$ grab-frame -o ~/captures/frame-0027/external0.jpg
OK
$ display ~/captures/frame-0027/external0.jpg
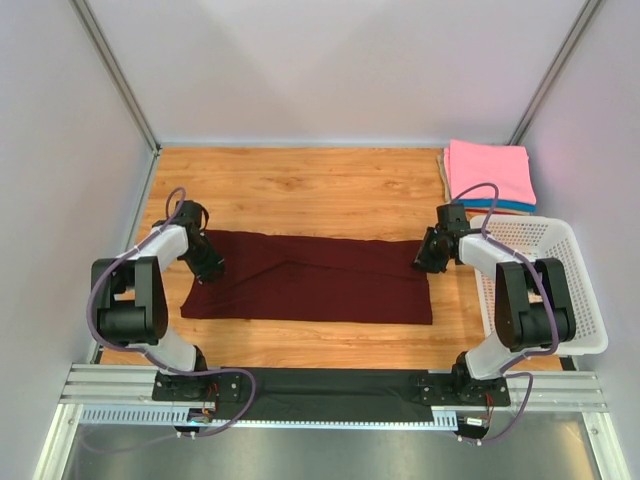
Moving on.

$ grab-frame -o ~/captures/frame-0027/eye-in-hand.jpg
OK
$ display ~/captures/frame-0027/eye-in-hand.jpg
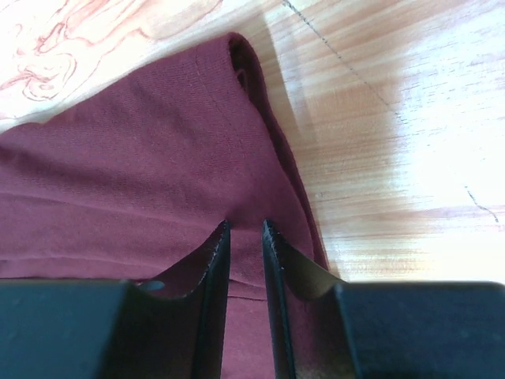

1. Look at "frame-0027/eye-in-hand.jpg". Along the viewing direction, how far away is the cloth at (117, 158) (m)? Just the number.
0.156
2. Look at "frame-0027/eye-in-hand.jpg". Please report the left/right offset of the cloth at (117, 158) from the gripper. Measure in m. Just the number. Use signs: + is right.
-0.066
